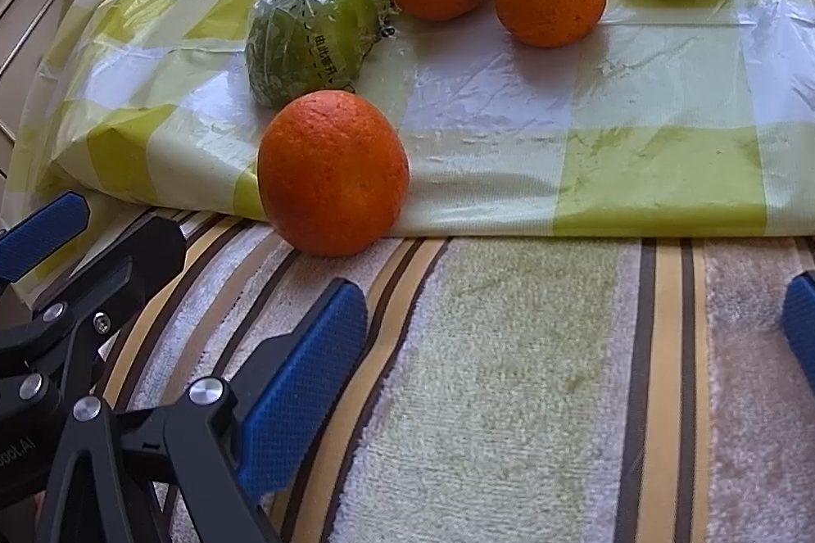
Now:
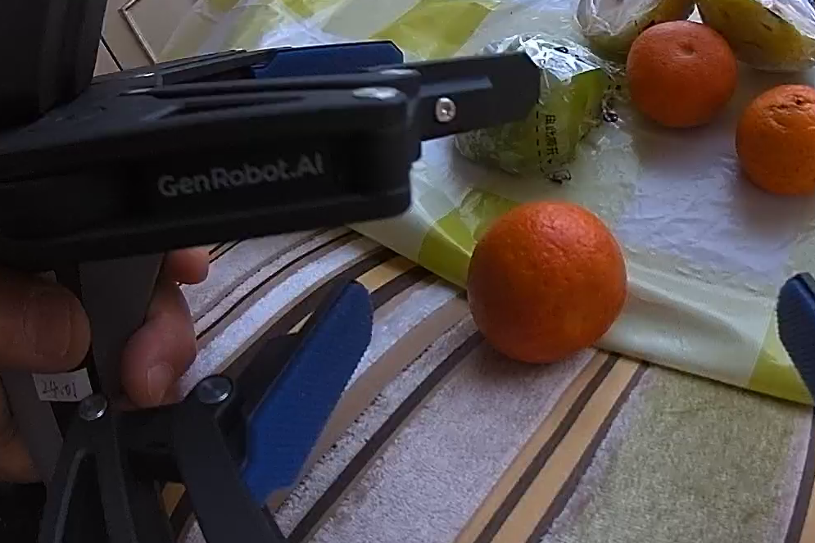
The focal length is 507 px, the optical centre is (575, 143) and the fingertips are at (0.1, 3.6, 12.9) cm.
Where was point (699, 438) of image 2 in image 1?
[504, 312]
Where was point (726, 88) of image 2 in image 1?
out of view
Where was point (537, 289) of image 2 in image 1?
[306, 154]
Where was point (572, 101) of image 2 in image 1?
[339, 20]
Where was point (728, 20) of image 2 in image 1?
out of view
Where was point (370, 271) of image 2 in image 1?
[198, 240]
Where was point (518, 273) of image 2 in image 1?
[288, 144]
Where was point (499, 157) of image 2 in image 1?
[288, 92]
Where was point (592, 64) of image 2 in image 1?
out of view
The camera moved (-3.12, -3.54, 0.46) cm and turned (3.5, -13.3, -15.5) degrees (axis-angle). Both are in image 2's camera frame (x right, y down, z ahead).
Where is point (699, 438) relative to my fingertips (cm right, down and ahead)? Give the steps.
Same point in image 1: (504, 312)
Lens distortion: too large to triangulate
Depth by eye: about 11.5 cm
Right of the camera: about 3.3 cm
Down from the camera: about 7.8 cm
Offset = (right, down, depth) - fingertips = (3.3, 7.8, 11.5) - (0.1, 3.6, 12.9) = (3.2, 4.2, -1.4) cm
Between the fingers? no
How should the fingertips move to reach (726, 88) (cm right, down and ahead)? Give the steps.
Same point in image 1: out of view, so can't triangulate
Depth by eye: about 17.7 cm
Right of the camera: about 5.5 cm
Down from the camera: about -2.0 cm
Offset = (right, down, depth) - fingertips = (5.5, -2.0, 17.7) - (0.1, 3.6, 12.9) = (5.4, -5.6, 4.8) cm
Between the fingers? no
